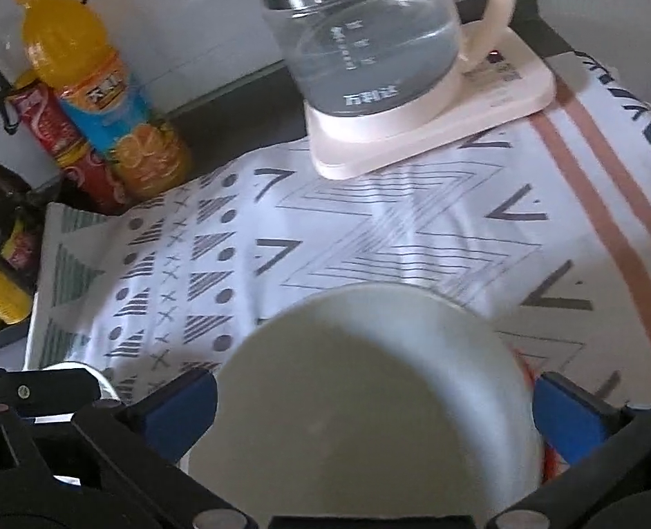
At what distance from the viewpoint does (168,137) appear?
53.2 centimetres

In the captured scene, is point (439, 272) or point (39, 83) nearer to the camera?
point (439, 272)

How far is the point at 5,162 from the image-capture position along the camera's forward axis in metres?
0.55

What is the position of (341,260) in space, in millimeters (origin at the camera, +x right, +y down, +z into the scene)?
(12, -3, 393)

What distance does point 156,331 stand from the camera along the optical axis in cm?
43.2

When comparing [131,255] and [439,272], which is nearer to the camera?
[439,272]

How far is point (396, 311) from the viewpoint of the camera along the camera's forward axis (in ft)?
0.76

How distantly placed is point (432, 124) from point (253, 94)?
23.4 centimetres

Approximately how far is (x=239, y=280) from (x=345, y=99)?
17.1 centimetres

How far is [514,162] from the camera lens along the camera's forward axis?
15.13 inches

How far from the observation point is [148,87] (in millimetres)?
548

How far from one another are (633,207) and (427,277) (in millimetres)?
158

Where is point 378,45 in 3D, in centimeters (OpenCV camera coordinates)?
(3.7, -16.1, 35.4)

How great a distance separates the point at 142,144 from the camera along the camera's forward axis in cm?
50.6

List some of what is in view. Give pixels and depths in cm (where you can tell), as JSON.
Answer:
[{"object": "top white bowl", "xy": [372, 396], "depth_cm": 25.0}, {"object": "glass kettle", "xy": [372, 29]}, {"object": "orange drink bottle", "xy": [95, 85], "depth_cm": 44.6}]

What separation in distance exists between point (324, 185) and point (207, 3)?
24.2 centimetres

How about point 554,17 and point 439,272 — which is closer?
point 439,272

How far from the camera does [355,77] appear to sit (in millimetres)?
375
